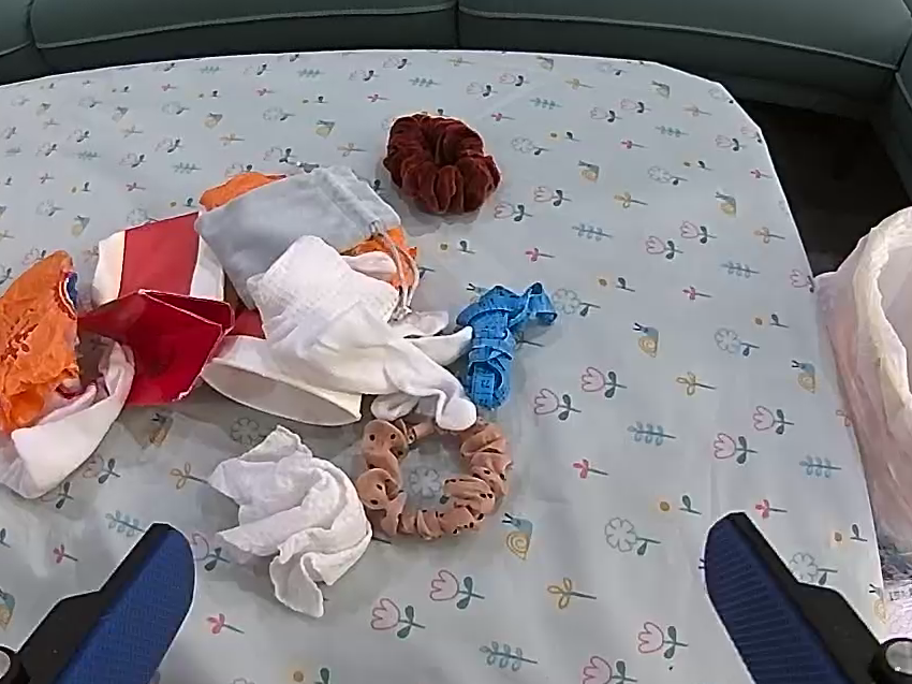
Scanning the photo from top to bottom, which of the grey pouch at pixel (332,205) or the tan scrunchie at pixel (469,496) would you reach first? the grey pouch
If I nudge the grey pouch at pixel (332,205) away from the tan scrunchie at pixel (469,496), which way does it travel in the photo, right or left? left
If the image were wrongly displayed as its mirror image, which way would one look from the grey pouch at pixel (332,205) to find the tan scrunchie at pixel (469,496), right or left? left
